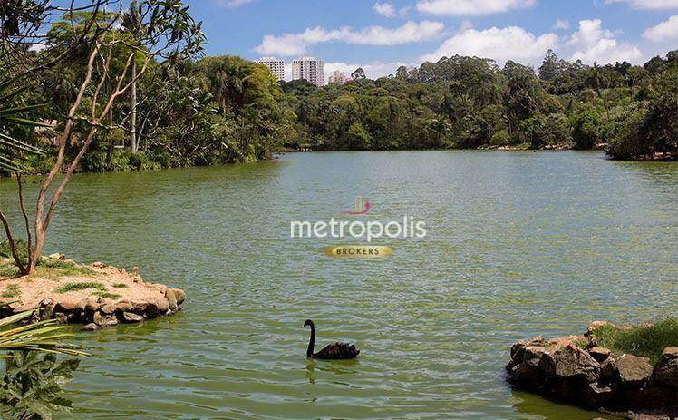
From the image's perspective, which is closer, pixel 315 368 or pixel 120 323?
pixel 315 368

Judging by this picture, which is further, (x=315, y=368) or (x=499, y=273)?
(x=499, y=273)

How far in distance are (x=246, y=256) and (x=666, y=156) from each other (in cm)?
4360

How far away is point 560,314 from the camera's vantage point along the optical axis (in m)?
10.3

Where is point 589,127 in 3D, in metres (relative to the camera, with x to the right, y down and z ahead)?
(28.38, -9.34, 74.88)

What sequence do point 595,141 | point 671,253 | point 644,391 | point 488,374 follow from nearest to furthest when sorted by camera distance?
point 644,391, point 488,374, point 671,253, point 595,141

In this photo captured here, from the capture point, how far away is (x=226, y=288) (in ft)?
40.2

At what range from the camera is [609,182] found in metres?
33.0

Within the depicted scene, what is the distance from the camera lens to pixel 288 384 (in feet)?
25.1

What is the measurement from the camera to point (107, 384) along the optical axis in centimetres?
759

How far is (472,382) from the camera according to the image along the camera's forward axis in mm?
7684

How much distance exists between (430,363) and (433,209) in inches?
668

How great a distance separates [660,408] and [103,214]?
20226mm

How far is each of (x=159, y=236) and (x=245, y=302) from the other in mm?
7837

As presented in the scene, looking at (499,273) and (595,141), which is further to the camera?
(595,141)

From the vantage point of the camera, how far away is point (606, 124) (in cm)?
7281

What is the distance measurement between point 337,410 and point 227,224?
14.4 meters

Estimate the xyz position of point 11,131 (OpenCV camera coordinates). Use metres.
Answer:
(-4.86, -1.17, 9.80)

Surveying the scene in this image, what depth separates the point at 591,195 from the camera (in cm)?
2742

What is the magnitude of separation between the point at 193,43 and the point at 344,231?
9409 mm

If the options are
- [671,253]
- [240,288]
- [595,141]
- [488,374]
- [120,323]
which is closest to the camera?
[488,374]

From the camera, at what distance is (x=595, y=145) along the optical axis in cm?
7519

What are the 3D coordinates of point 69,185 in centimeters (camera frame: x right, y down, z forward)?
(-1429, -130, 3503)
